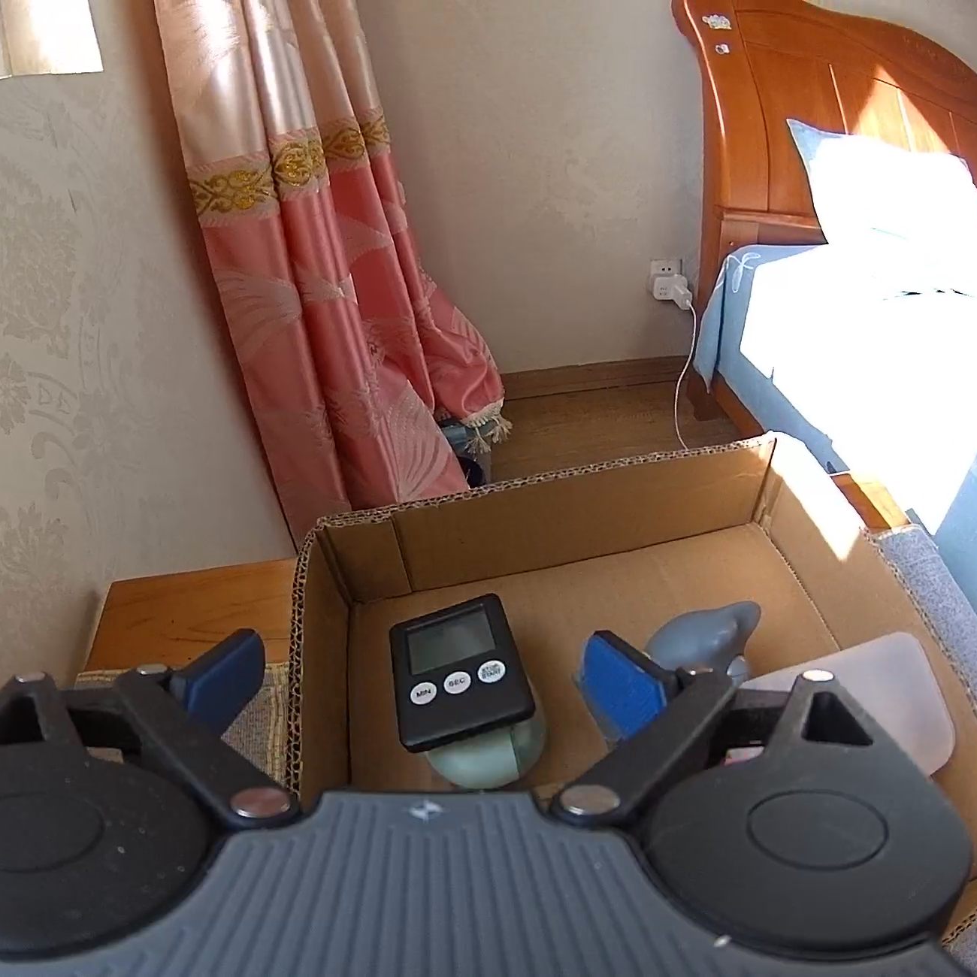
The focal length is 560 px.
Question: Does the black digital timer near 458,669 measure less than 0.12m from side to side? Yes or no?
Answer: Yes

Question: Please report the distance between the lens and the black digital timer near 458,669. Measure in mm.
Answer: 221

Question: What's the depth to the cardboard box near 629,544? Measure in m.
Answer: 0.286

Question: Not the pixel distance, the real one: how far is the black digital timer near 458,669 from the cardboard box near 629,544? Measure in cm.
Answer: 12.5

